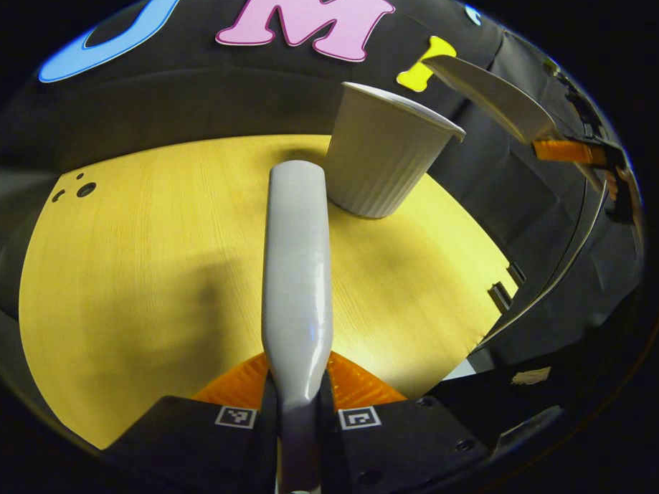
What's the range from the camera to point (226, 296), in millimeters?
260 millimeters

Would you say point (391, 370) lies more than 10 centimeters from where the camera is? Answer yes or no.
yes

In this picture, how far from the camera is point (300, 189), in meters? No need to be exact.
0.13 meters

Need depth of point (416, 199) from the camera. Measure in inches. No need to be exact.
23 inches

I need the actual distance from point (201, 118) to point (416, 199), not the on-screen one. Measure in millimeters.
603 millimeters

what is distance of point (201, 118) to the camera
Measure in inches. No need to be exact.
16 inches

